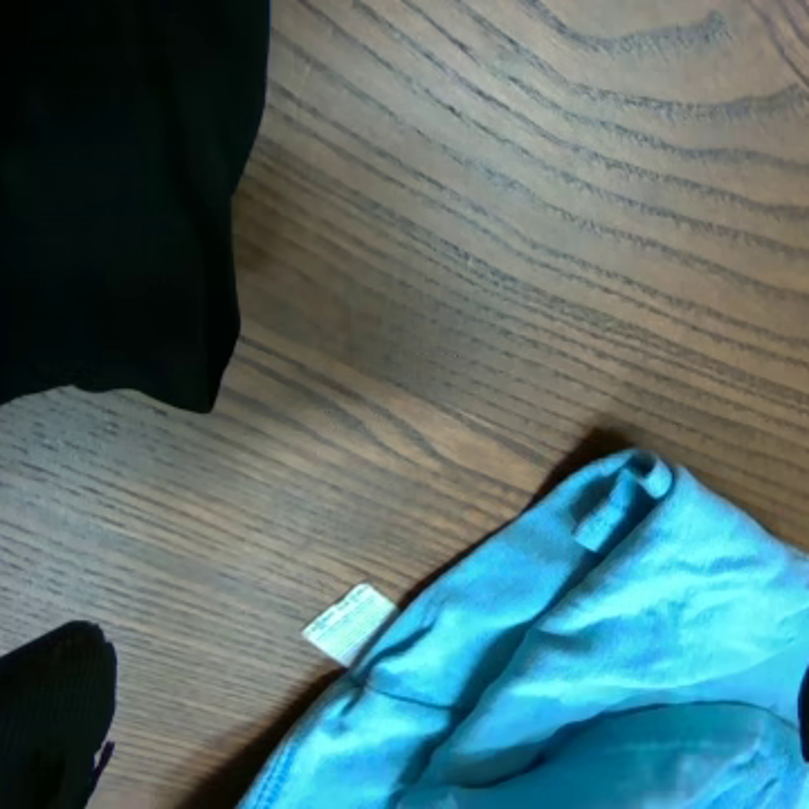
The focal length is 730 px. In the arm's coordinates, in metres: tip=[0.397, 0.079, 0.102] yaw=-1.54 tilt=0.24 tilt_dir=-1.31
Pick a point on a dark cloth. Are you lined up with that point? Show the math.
Dark cloth: pixel (108, 100)
Where the gripper would land: (365, 374)
Gap right in the image ≈ -0.040 m
Gap up in the image ≈ 0.068 m
Image right, in the arm's axes = (cos(yaw), sin(yaw)) = (cos(-1.54), sin(-1.54)) = (0.031, -1.000)
Image up, in the arm's axes = (-sin(yaw), cos(yaw)) = (1.000, 0.031)
Move = gap right * image right + gap up * image up = -0.040 * (0.031, -1.000) + 0.068 * (1.000, 0.031) = (0.067, 0.042) m
New position = tip + move = (0.397, 0.079) + (0.067, 0.042) = (0.464, 0.121) m
Length of the move = sqrt(0.067^2 + 0.042^2) = 0.079 m
Lined up (within 0.02 m)? 0.079 >= 0.02, so no
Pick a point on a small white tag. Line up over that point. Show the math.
Small white tag: pixel (349, 625)
Where the gripper would land: (365, 374)
Gap right in the image ≈ -0.009 m
Gap up in the image ≈ -0.083 m
Image right, in the arm's axes = (cos(yaw), sin(yaw)) = (cos(-1.54), sin(-1.54)) = (0.031, -1.000)
Image up, in the arm's axes = (-sin(yaw), cos(yaw)) = (1.000, 0.031)
Move = gap right * image right + gap up * image up = -0.009 * (0.031, -1.000) + (-0.083) * (1.000, 0.031) = (-0.083, 0.006) m
New position = tip + move = (0.397, 0.079) + (-0.083, 0.006) = (0.314, 0.085) m
Length of the move = sqrt((-0.083)^2 + 0.006^2) = 0.083 m
Already lined up (within 0.02 m)? 0.083 >= 0.02, so no
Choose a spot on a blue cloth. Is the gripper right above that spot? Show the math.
Blue cloth: pixel (578, 682)
Where the gripper would land: (365, 374)
Gap right in the image ≈ 0.056 m
Gap up in the image ≈ -0.091 m
Image right, in the arm's axes = (cos(yaw), sin(yaw)) = (cos(-1.54), sin(-1.54)) = (0.031, -1.000)
Image up, in the arm's axes = (-sin(yaw), cos(yaw)) = (1.000, 0.031)
Move = gap right * image right + gap up * image up = 0.056 * (0.031, -1.000) + (-0.091) * (1.000, 0.031) = (-0.089, -0.059) m
New position = tip + move = (0.397, 0.079) + (-0.089, -0.059) = (0.308, 0.020) m
Length of the move = sqrt((-0.089)^2 + (-0.059)^2) = 0.107 m
Lined up (within 0.02 m)? 0.107 >= 0.02, so no
